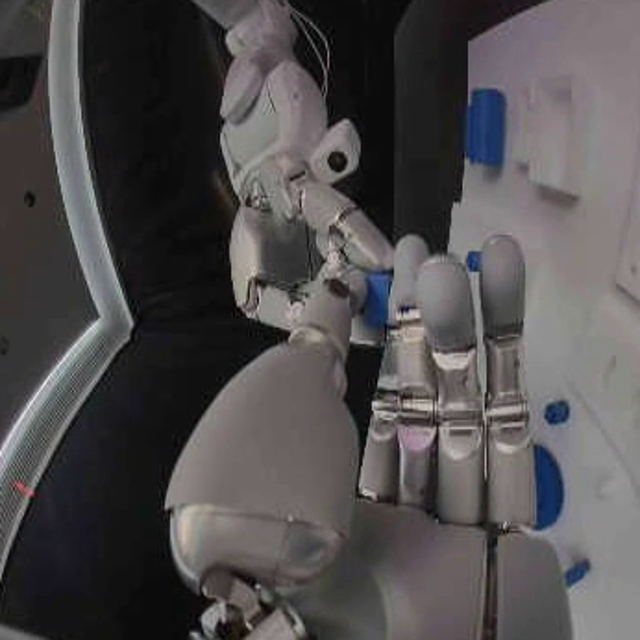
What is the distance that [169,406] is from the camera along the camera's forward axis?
101.0 cm

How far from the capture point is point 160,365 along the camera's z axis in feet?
4.061

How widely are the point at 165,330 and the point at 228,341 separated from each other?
1.917ft

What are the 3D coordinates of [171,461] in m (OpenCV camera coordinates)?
(-0.573, 0.403, 0.791)

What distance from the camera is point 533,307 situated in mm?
160

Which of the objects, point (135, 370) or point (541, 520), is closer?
point (541, 520)

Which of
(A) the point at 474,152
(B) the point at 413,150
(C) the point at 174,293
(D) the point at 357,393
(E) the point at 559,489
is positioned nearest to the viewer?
(E) the point at 559,489

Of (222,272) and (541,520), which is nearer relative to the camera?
(541,520)

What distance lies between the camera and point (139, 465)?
2.596 ft

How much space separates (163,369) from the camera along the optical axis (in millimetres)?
1210

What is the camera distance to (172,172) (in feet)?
3.574

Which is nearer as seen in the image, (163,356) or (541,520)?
(541,520)

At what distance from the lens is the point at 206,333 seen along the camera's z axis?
137.4 cm

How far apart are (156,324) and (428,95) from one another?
1.836m

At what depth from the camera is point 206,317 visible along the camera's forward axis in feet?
4.939

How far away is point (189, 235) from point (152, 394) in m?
0.685

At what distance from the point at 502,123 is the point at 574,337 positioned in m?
0.167

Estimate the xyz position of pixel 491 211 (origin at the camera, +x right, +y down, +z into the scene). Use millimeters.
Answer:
(174, -96, 213)

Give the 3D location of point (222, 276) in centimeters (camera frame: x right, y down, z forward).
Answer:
(-55.2, -20.3, 137.3)

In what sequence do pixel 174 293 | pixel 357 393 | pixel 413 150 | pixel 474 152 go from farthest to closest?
pixel 174 293 > pixel 357 393 > pixel 413 150 > pixel 474 152

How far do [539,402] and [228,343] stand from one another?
1.296 metres

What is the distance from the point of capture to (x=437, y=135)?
1.095 ft

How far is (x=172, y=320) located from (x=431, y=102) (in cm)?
170.9
